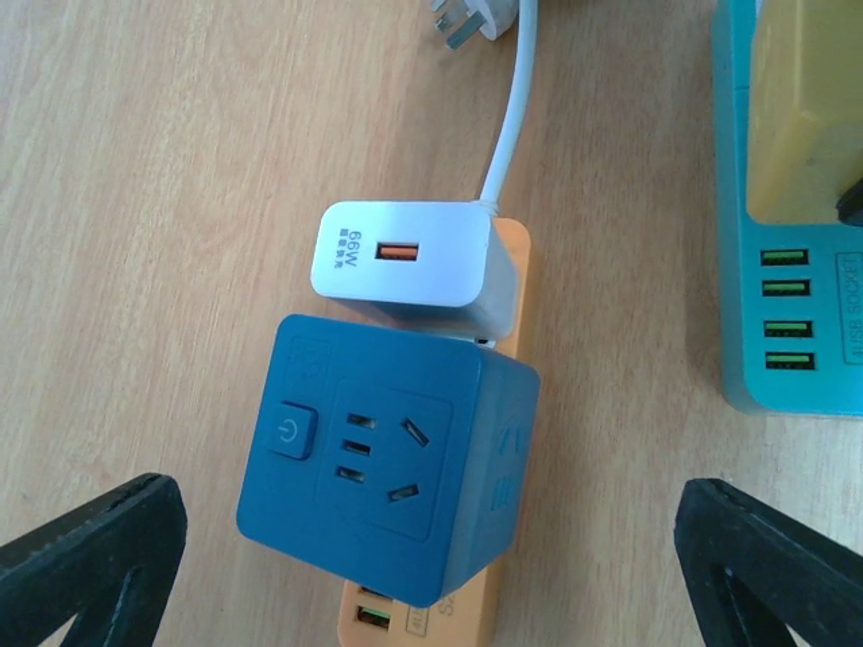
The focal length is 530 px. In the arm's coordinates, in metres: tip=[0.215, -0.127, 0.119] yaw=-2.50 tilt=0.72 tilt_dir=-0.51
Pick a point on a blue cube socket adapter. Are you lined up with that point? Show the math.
Blue cube socket adapter: at (391, 458)
Going straight down, the gripper lands at: (464, 492)
Error right in the image: about -0.017 m
Error up in the image: about 0.007 m
Image right, in the arm's axes = (cos(yaw), sin(yaw)) = (cos(-2.50), sin(-2.50)) = (-0.801, -0.598)
Image up, in the arm's axes = (-sin(yaw), cos(yaw)) = (0.598, -0.801)
Move = error right * image right + error up * image up = -0.017 * (-0.801, -0.598) + 0.007 * (0.598, -0.801) = (0.018, 0.005) m
Goal = tip + move = (0.215, -0.127) + (0.018, 0.005) = (0.233, -0.122) m
Length of the move = sqrt(0.018^2 + 0.005^2) = 0.019 m
Lined up (within 0.02 m)? 0.019 < 0.02, so yes
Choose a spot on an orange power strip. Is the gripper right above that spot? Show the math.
Orange power strip: at (445, 623)
Going straight down, the gripper lands at: (464, 492)
Error right in the image: about -0.024 m
Error up in the image: about -0.049 m
Image right, in the arm's axes = (cos(yaw), sin(yaw)) = (cos(-2.50), sin(-2.50)) = (-0.801, -0.598)
Image up, in the arm's axes = (-sin(yaw), cos(yaw)) = (0.598, -0.801)
Move = error right * image right + error up * image up = -0.024 * (-0.801, -0.598) + (-0.049) * (0.598, -0.801) = (-0.010, 0.054) m
Goal = tip + move = (0.215, -0.127) + (-0.010, 0.054) = (0.205, -0.073) m
Length of the move = sqrt((-0.010)^2 + 0.054^2) = 0.055 m
Lined up (within 0.02 m)? 0.055 >= 0.02, so no
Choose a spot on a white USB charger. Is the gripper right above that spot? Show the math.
White USB charger: at (401, 252)
Going straight down, the gripper lands at: (464, 492)
Error right in the image: about -0.022 m
Error up in the image: about 0.060 m
Image right, in the arm's axes = (cos(yaw), sin(yaw)) = (cos(-2.50), sin(-2.50)) = (-0.801, -0.598)
Image up, in the arm's axes = (-sin(yaw), cos(yaw)) = (0.598, -0.801)
Move = error right * image right + error up * image up = -0.022 * (-0.801, -0.598) + 0.060 * (0.598, -0.801) = (0.054, -0.035) m
Goal = tip + move = (0.215, -0.127) + (0.054, -0.035) = (0.269, -0.162) m
Length of the move = sqrt(0.054^2 + (-0.035)^2) = 0.064 m
Lined up (within 0.02 m)? 0.064 >= 0.02, so no
